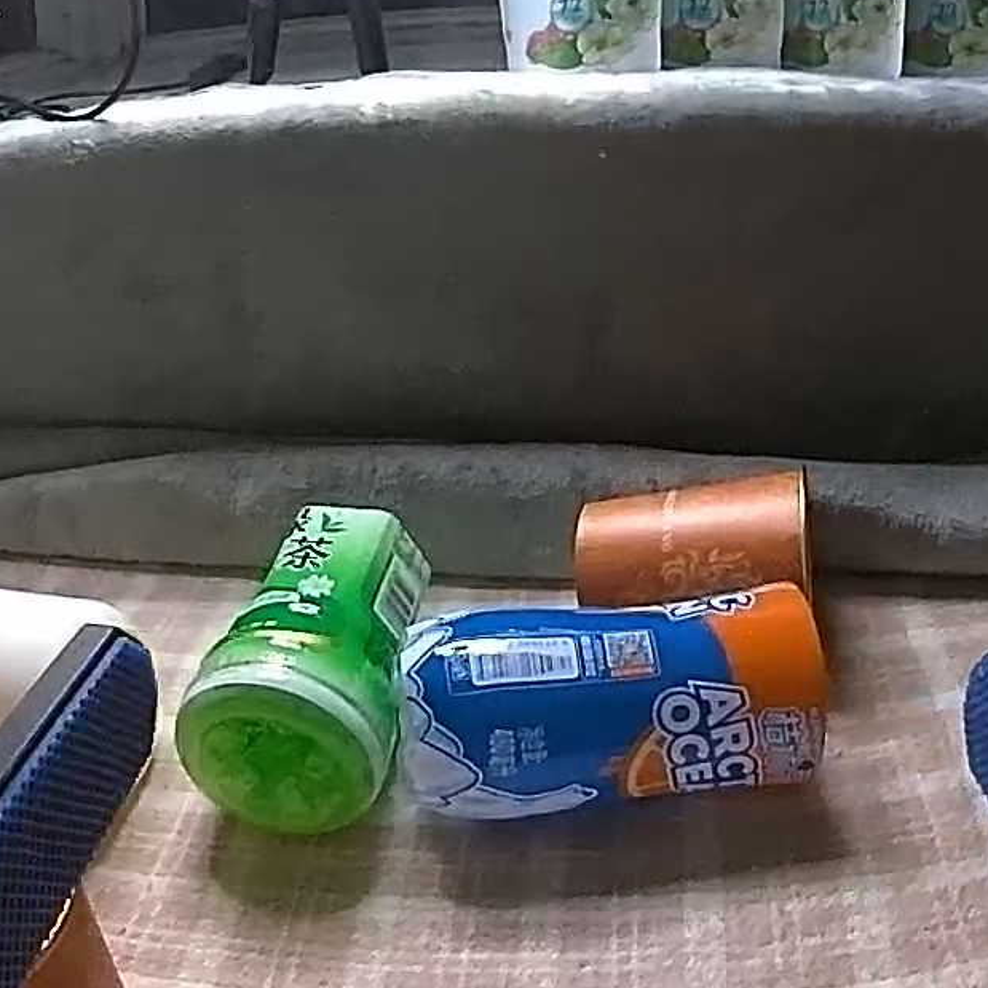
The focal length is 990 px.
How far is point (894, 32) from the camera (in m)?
0.47
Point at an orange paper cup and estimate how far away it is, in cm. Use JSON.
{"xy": [703, 538], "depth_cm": 33.2}
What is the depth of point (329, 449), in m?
0.41
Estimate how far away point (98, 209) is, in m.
0.40
